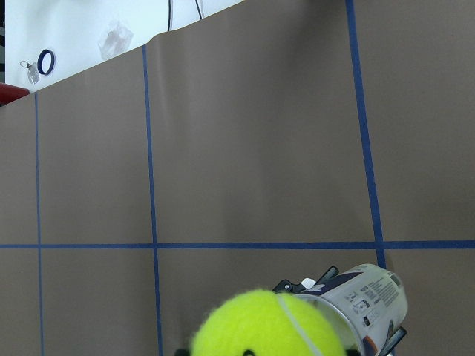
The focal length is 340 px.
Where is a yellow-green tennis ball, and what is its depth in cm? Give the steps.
Pixel: (261, 322)
Opposite edges: (204, 322), (328, 322)
Span in the image = 328 - 204 = 124 px
Actual span ~ 5.3 cm
Distance from the camera = focal length * actual span / span in the image = 340 * 5.3 / 124 = 14.5 cm
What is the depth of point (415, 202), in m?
0.423
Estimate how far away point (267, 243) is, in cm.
52.8
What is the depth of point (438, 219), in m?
0.410
